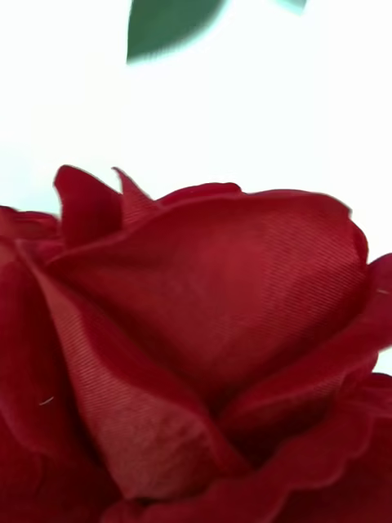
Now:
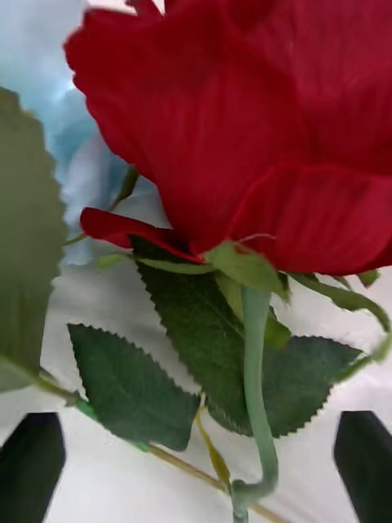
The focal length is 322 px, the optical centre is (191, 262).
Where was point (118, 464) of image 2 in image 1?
out of view
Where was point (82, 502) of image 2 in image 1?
out of view
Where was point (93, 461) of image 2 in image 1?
out of view
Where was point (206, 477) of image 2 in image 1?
out of view
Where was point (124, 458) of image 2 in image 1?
out of view
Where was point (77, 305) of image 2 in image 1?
out of view
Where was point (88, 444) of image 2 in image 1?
out of view
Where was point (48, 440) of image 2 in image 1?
out of view
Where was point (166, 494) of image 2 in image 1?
out of view
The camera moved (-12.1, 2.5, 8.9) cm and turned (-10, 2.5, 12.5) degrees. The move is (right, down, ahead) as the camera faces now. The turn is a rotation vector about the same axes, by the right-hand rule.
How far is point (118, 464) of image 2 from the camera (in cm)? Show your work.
In image 1: out of view, so can't triangulate
Depth by eye ≈ 14.5 cm
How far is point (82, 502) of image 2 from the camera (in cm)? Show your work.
In image 1: out of view, so can't triangulate
Depth by eye ≈ 15.3 cm
